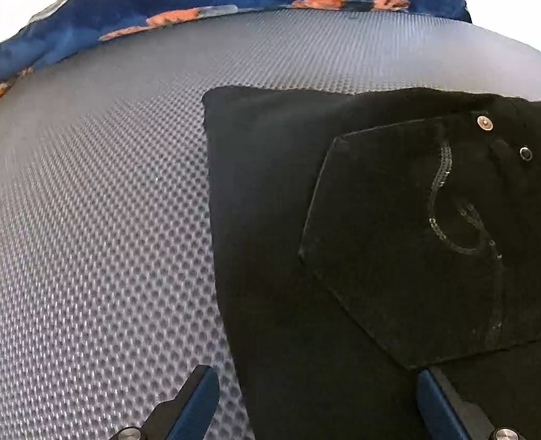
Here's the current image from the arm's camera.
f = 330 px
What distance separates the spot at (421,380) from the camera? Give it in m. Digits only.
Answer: 0.090
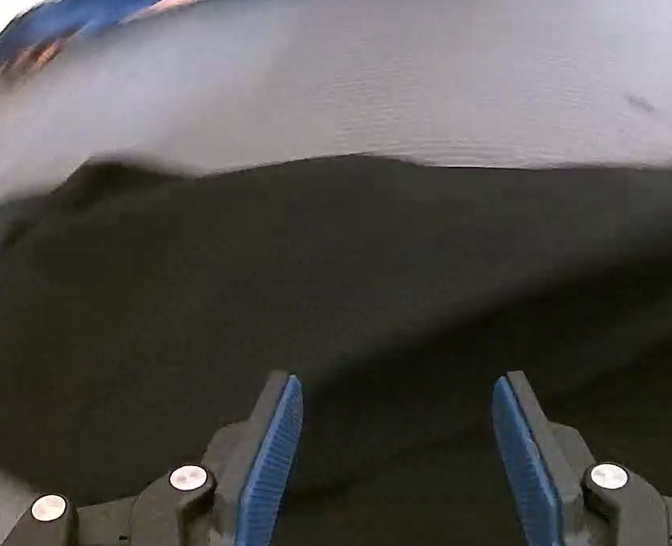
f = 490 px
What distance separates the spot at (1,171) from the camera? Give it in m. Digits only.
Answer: 0.448
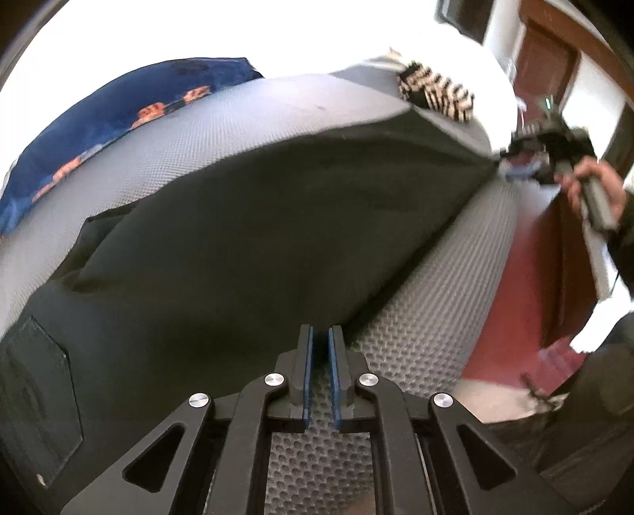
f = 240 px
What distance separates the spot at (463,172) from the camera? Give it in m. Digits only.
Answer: 0.275
